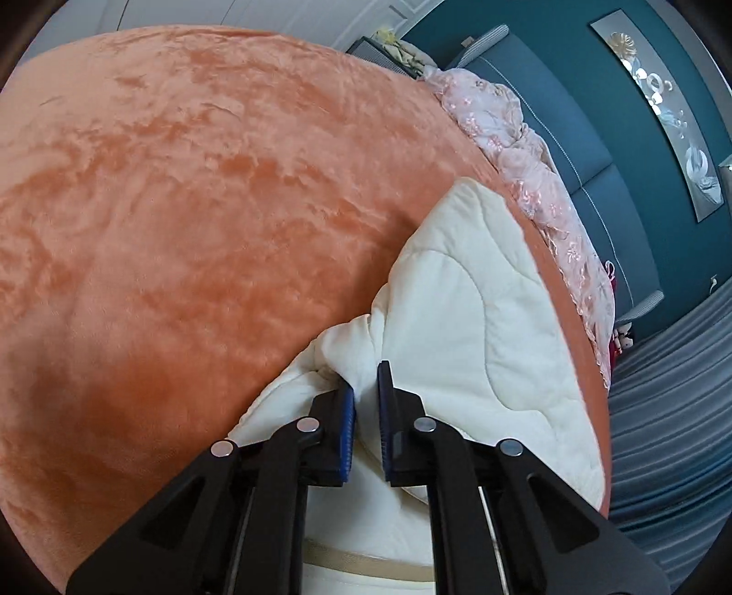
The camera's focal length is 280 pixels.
Q: Depth estimate for point <138, 312>, please.
A: approx. 0.088 meters
Q: Not the pixel distance, the real one: how far is point <340, 501> from point <138, 312>?
A: approx. 0.110 meters
Q: Depth reading at point <391, 292>?
A: approx. 0.150 meters
Q: the depth at point <340, 501>?
A: approx. 0.086 meters
